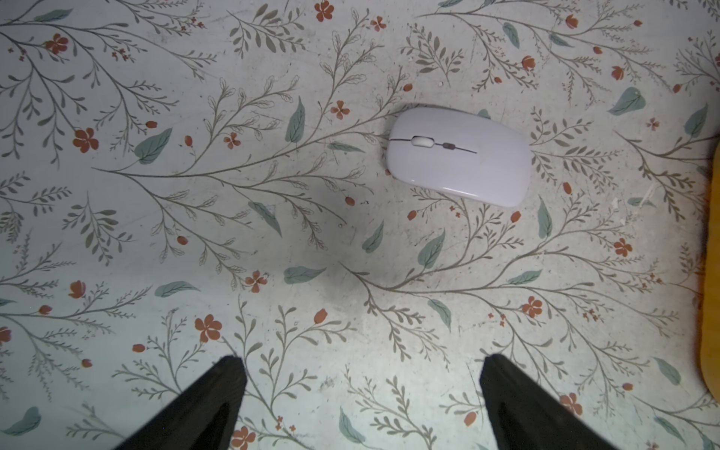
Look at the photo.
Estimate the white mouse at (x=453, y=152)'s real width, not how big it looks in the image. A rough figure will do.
approx. 6cm
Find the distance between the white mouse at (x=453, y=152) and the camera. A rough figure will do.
approx. 18cm
